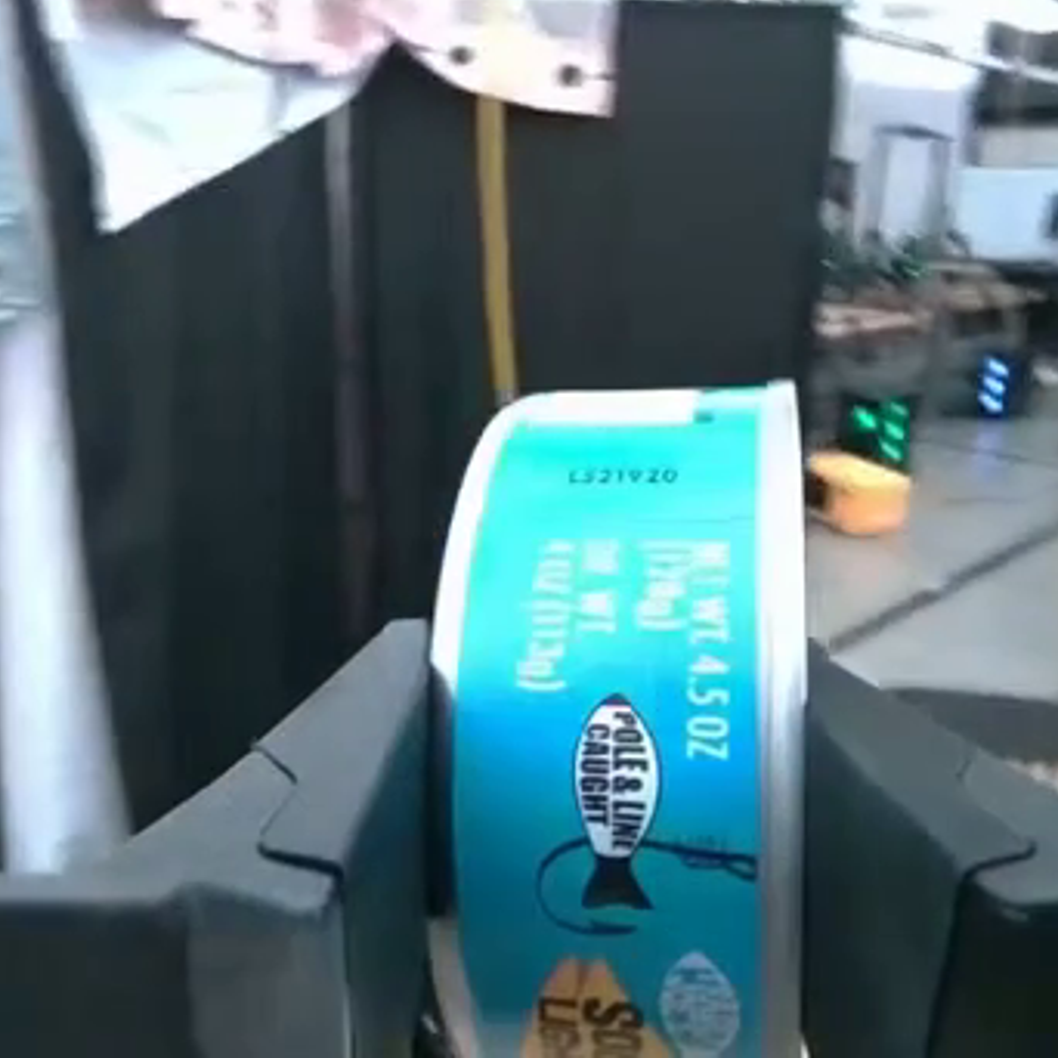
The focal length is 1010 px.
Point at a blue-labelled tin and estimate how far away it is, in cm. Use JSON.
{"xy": [623, 567], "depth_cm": 9.0}
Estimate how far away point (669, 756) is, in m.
0.084
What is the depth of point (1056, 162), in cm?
434.7
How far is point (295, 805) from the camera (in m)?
0.067
